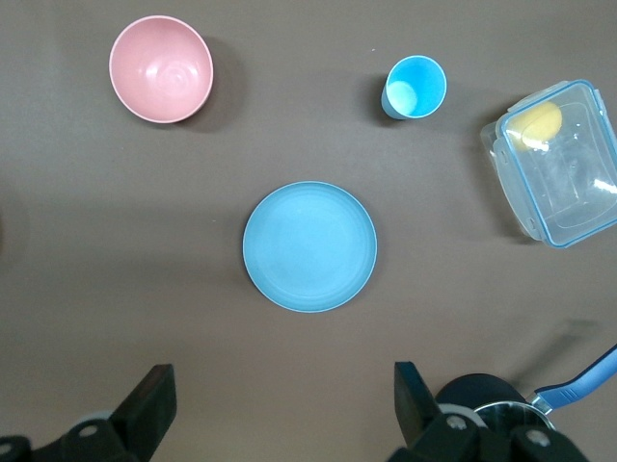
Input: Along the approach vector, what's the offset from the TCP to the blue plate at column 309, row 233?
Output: About 40.9 cm along the axis.
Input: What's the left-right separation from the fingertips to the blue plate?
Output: Close to 1.3 cm right.
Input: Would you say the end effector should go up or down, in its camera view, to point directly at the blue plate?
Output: Should be up.
